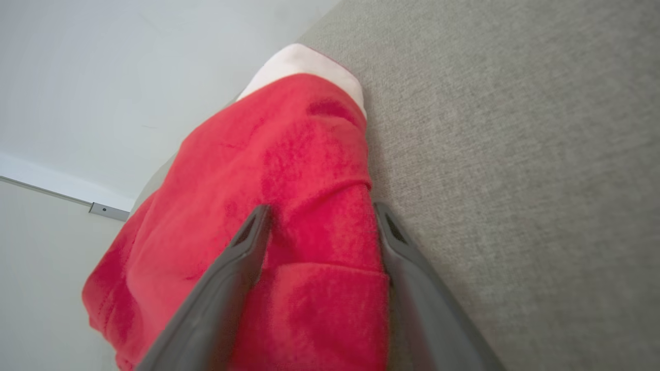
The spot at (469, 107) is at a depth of 0.09 metres.
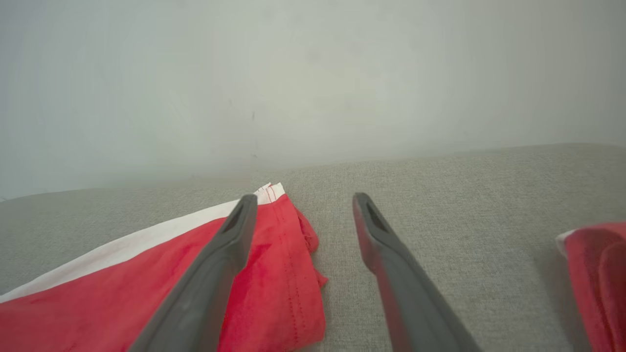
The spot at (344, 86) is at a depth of 0.40 metres.
